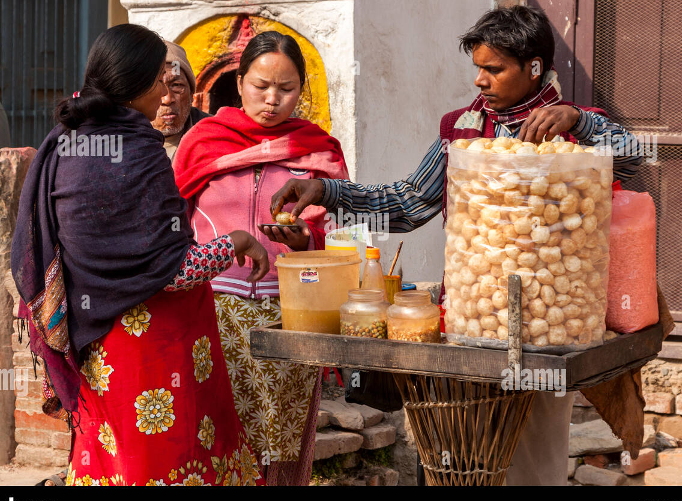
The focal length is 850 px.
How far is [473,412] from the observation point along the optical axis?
2.28m

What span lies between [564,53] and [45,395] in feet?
11.3

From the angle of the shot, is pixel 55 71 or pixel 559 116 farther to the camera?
pixel 55 71

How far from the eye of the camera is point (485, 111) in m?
2.76

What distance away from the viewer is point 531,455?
265 cm

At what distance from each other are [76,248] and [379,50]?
221cm

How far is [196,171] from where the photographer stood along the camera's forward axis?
124 inches

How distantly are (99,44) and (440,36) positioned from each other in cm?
254

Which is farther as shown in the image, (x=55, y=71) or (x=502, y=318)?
(x=55, y=71)

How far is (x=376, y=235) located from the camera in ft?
13.8

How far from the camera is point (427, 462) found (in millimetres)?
2393

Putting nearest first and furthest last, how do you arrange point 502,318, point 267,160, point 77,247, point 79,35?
point 502,318 → point 77,247 → point 267,160 → point 79,35

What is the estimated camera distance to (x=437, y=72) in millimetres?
4720

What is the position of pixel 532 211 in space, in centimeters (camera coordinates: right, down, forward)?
(45, -9, 201)

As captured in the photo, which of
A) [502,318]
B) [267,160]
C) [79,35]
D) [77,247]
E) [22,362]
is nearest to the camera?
[502,318]

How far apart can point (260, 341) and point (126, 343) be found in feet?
1.63

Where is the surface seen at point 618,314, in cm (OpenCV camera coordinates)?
(74, 17, 226)

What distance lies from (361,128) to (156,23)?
4.27 feet

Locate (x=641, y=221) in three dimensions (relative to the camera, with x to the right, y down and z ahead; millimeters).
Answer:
(801, -78, 2253)

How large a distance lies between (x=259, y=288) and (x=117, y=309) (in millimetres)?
623

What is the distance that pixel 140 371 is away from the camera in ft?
8.54

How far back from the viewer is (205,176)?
3.13 m

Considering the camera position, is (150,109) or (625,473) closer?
(150,109)
